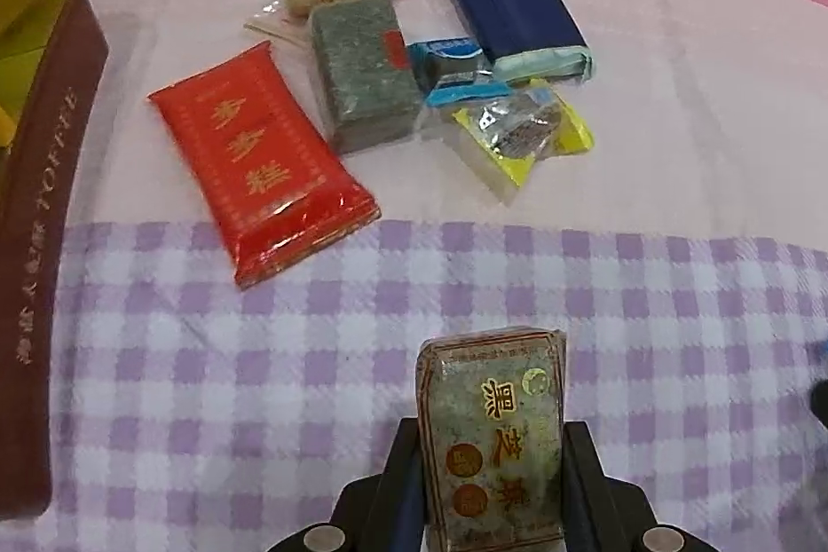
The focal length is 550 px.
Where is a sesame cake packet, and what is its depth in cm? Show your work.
Pixel: (490, 391)
Edges: (421, 445), (560, 445)
Size in the image = 560 - 421 = 139 px
True size: about 2.9 cm
Depth = focal length * true size / size in the image = 550 * 2.9 / 139 = 11.5 cm
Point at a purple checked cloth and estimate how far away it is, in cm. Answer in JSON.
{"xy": [214, 412], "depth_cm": 17.9}
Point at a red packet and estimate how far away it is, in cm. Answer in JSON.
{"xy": [273, 183], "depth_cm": 19.6}
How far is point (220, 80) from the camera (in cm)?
20.5
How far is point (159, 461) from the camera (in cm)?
16.8
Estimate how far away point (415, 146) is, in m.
0.228
